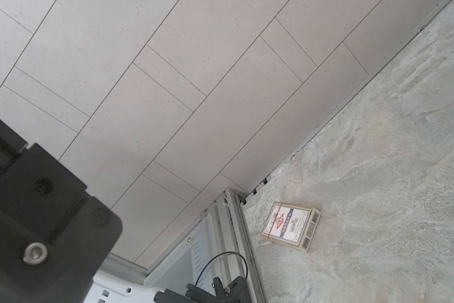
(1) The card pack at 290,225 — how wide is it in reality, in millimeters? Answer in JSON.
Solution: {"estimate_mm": 57}
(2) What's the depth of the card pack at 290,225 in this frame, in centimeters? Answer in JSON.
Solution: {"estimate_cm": 52.7}
